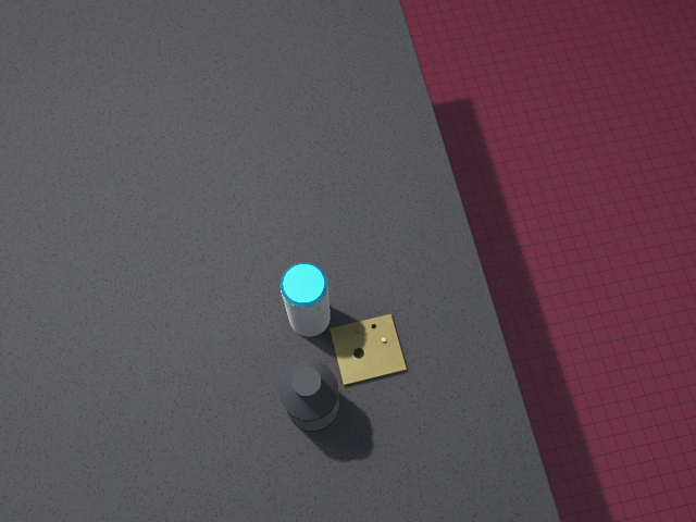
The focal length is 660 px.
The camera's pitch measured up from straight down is 21 deg.
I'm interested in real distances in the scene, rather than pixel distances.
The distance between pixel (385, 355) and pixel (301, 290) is 16.5 cm.
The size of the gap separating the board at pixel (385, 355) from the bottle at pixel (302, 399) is 1.2 cm.
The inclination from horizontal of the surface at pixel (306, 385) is 0 deg.
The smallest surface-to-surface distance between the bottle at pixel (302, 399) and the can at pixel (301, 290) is 5.4 cm.
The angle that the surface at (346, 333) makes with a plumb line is 90 deg.
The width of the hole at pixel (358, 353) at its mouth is 1.4 cm.
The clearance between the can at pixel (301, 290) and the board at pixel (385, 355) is 0.4 cm.
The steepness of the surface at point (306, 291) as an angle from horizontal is 0 deg.
